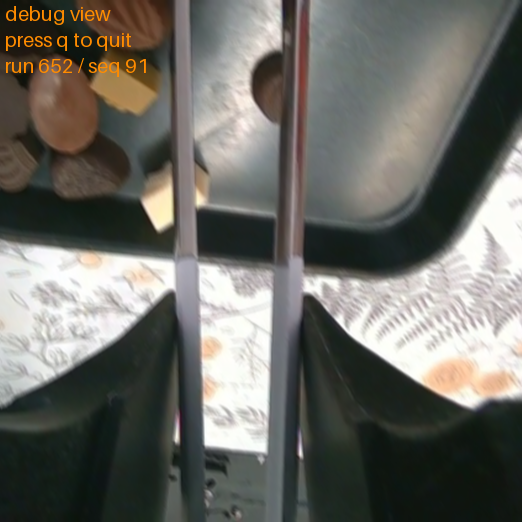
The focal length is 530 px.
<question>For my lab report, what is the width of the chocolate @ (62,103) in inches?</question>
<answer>1</answer>
